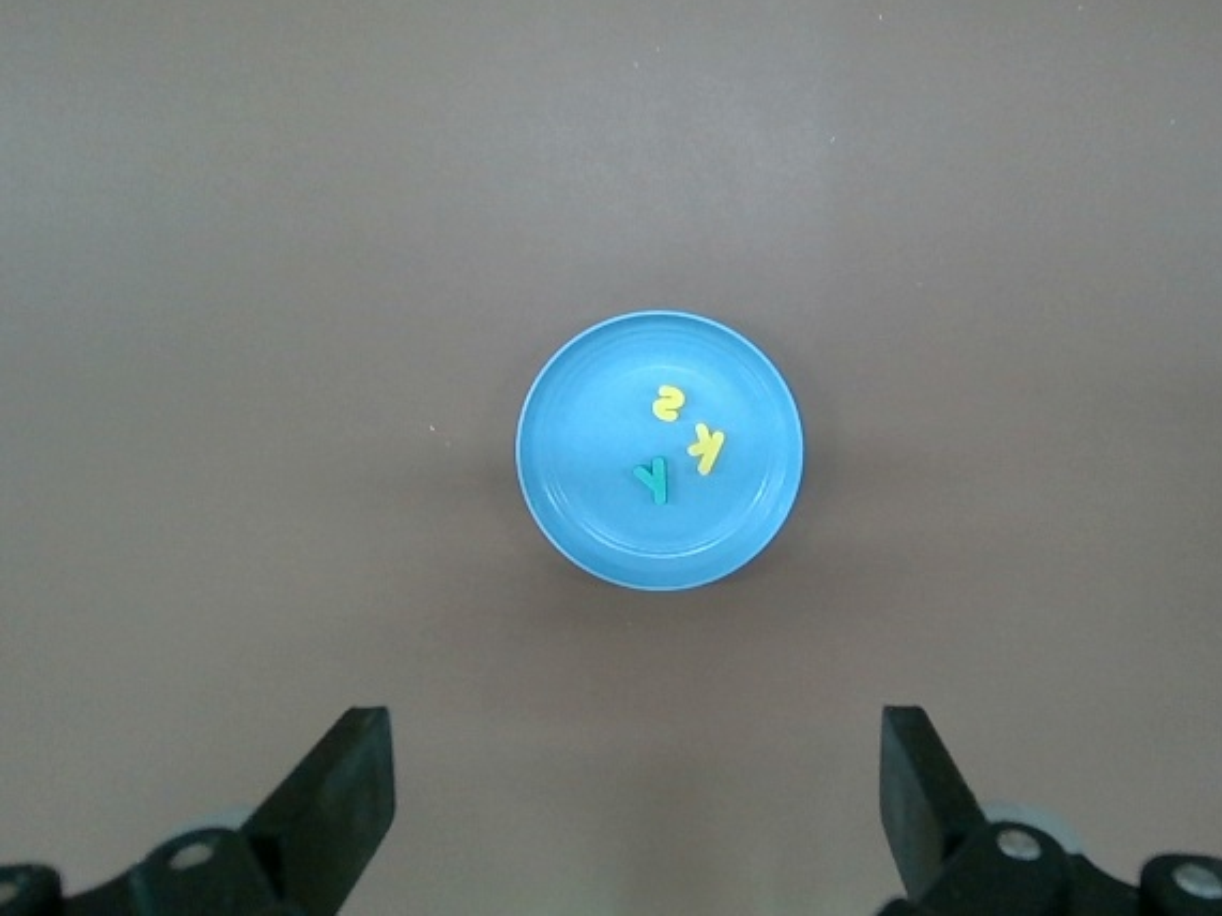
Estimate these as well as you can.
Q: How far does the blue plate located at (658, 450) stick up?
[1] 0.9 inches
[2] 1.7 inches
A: [1] 0.9 inches
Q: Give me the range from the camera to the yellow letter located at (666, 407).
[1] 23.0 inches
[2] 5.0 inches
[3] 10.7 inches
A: [1] 23.0 inches
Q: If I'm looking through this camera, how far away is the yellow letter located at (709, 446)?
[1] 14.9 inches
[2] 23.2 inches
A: [2] 23.2 inches
